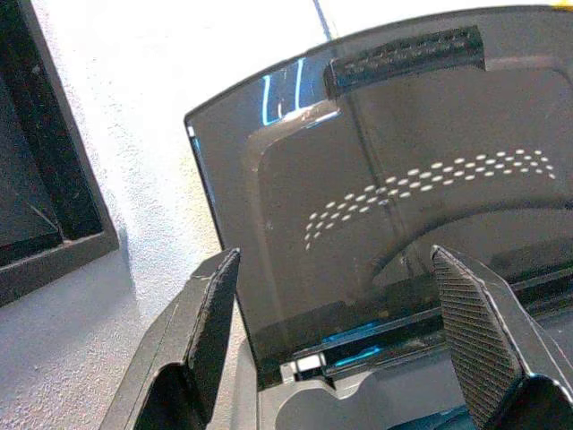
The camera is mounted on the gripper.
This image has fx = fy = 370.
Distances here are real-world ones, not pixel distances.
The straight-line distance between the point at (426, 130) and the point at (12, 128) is 16.5 inches.
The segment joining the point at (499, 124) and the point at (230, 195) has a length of 10.5 inches.
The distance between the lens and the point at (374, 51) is 12.9 inches.
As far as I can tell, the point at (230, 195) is 13.2 inches from the camera.
